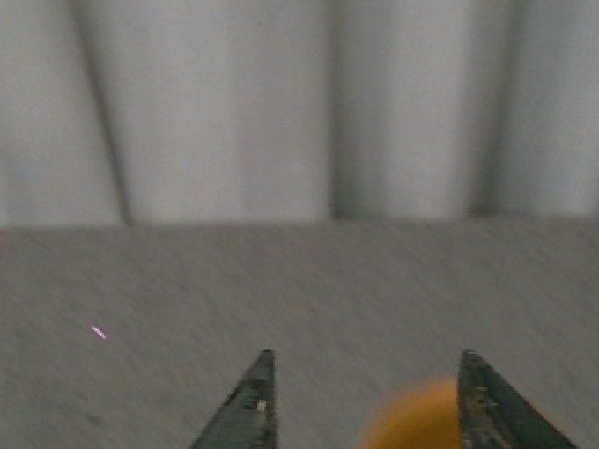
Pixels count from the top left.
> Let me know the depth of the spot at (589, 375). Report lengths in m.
0.445 m
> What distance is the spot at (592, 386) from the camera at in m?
0.439 m
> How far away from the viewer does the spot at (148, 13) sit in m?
0.476 m
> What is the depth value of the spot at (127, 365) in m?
0.461 m
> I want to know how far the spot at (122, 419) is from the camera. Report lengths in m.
0.427 m
